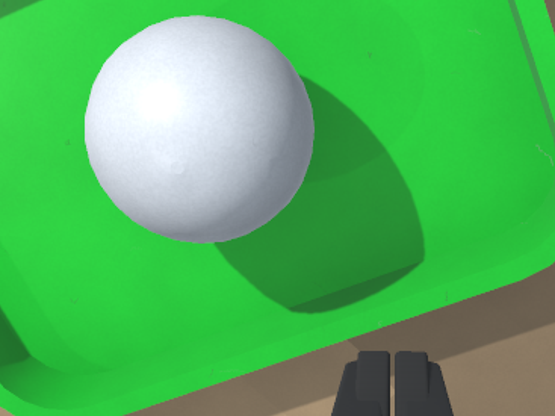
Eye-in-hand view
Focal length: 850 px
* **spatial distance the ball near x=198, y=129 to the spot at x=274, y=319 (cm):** 9.1
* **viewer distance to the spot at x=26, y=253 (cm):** 27.0
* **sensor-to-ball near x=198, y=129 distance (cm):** 19.0
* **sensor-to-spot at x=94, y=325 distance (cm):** 27.7
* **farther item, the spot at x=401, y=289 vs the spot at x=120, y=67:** spot at x=401, y=289
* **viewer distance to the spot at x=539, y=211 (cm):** 24.4
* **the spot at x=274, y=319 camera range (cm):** 26.4
